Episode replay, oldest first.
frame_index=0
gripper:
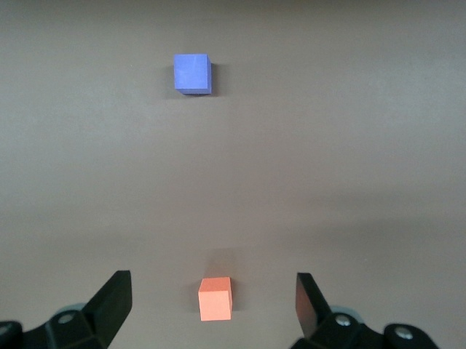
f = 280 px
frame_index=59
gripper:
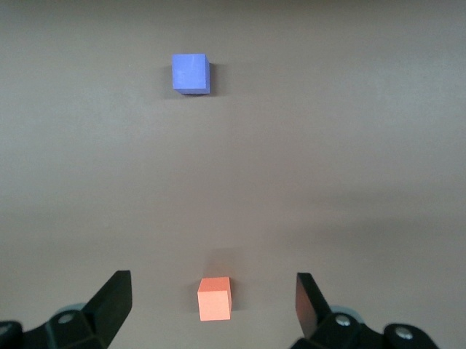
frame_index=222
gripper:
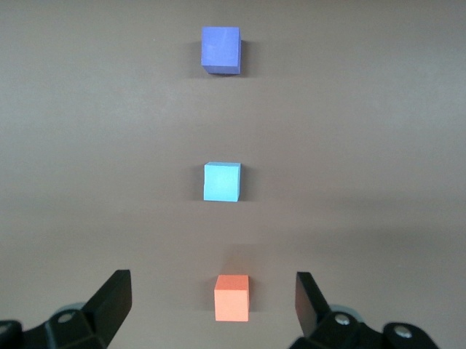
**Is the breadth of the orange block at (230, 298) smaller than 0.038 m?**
No.

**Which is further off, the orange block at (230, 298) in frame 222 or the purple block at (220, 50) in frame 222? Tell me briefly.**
The orange block, I'd say.

